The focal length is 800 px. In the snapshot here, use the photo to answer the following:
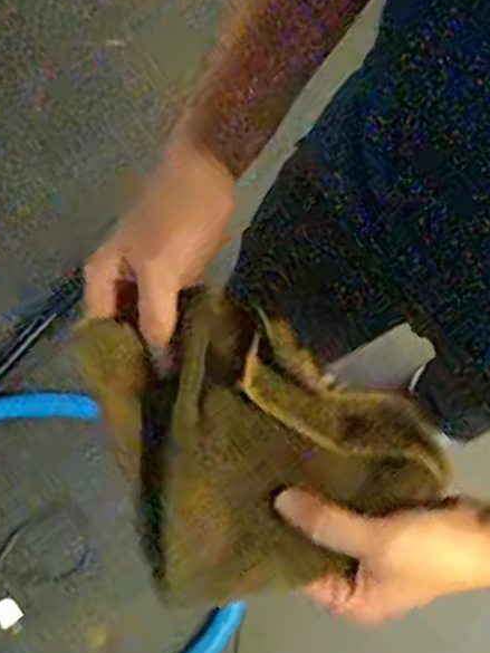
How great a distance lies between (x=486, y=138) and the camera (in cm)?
50.5

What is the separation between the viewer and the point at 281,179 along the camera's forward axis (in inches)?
20.04

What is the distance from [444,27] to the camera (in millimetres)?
484

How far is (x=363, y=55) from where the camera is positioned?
48.7 centimetres

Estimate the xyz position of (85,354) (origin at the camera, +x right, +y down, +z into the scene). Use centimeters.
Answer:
(-9.9, 1.7, 50.7)

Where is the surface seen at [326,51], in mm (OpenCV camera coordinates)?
(50, -169, 486)

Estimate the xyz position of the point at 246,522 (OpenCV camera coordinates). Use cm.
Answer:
(0.1, 11.6, 47.8)

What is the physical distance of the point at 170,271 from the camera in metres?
0.501

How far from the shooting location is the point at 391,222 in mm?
521

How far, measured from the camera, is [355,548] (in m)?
0.476

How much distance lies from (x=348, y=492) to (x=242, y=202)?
192 millimetres

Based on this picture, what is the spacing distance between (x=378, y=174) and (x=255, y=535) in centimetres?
23.9

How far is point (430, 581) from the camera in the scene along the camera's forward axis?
469 mm

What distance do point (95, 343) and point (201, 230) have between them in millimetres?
96

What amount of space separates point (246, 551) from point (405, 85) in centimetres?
30.2

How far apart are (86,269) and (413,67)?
9.44 inches

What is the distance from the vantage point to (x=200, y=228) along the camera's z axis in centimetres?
50.4

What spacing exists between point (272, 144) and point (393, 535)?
0.251 metres
